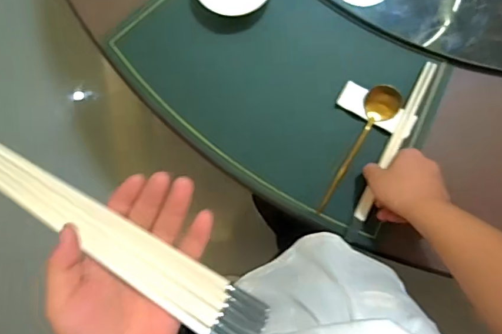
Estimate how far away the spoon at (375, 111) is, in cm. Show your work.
Edges: (402, 98), (317, 211)
Actual size across the line of sight ≈ 19.8 cm
Apparent size = √((402 - 317)² + (211 - 98)²) = 141 px
Focal length ≈ 460 px
Distance from the camera = focal length × actual size / apparent size = 460 × 19.8 / 141 = 64.6 cm
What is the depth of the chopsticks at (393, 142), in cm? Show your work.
Edges: (434, 62), (356, 219)
Actual size across the line of sight ≈ 23.9 cm
Apparent size = √((434 - 356)² + (219 - 62)²) = 175 px
Distance from the camera = focal length × actual size / apparent size = 460 × 23.9 / 175 = 62.8 cm
